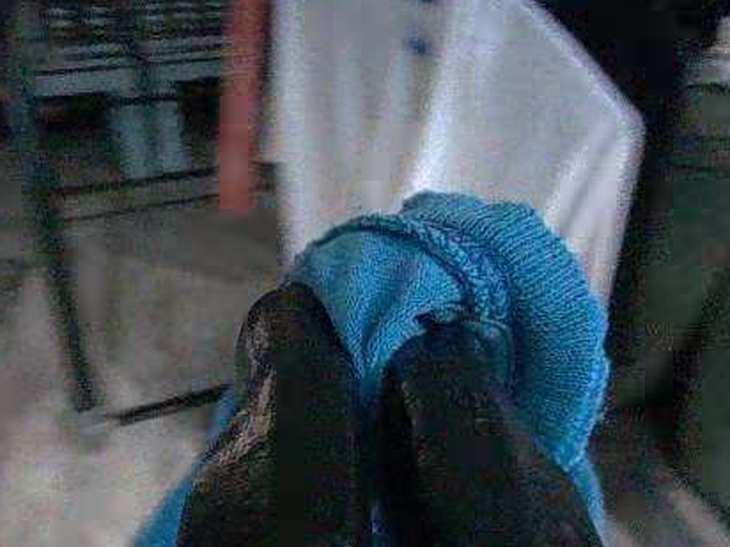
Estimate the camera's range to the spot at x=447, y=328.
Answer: The depth is 8.1 centimeters.
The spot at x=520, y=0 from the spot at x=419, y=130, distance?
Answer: roughly 12.2 centimeters
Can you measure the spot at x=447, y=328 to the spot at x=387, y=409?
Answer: Roughly 1.3 centimeters in a straight line.
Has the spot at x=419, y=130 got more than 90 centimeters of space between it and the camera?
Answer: no
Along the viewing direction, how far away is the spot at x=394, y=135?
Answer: About 61.7 centimeters.
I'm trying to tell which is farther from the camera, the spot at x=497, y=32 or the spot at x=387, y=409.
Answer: The spot at x=497, y=32 is deeper.
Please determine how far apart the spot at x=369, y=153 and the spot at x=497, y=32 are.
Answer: Approximately 15.1 centimeters.
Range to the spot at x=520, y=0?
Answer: The spot at x=520, y=0 sits about 53.8 centimeters away.
